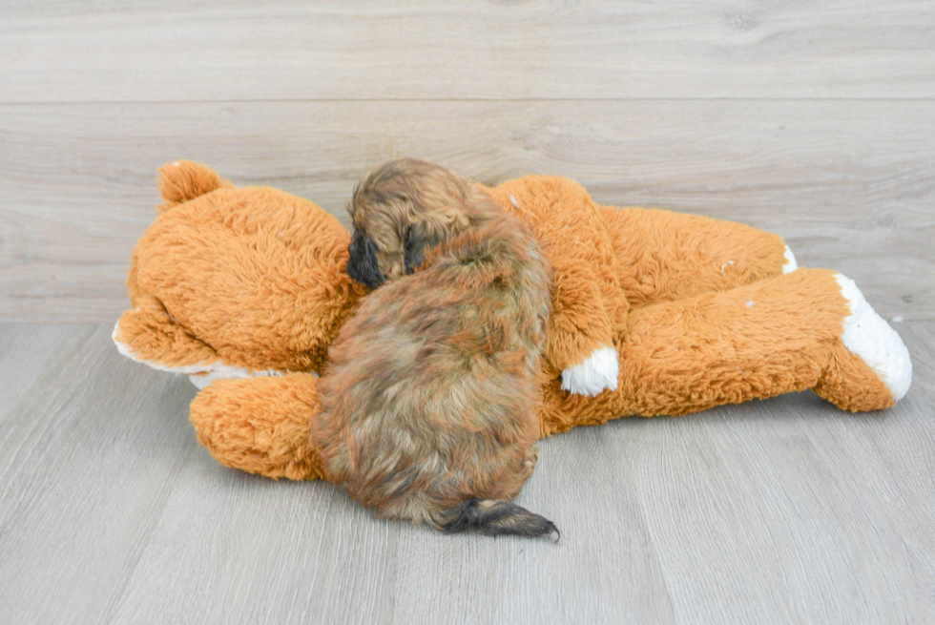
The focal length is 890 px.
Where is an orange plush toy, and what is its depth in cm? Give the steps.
Position in the image: (600, 339)
Endpoints: (131, 299), (898, 339)
Apparent span = sqrt((898 - 131)**2 + (339 - 299)**2) = 768 px
True span ~ 56.0 cm
Distance = focal length * true span / apparent span = 890 * 56.0 / 768 = 64.9 cm
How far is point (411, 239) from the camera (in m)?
0.583
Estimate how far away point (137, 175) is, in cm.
74.6
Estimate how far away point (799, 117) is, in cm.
73.1
